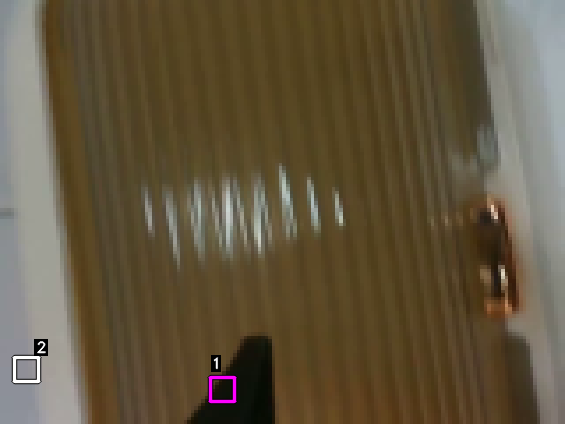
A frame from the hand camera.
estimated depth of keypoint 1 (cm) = 9
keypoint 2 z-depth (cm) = 51
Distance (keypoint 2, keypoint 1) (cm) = 48
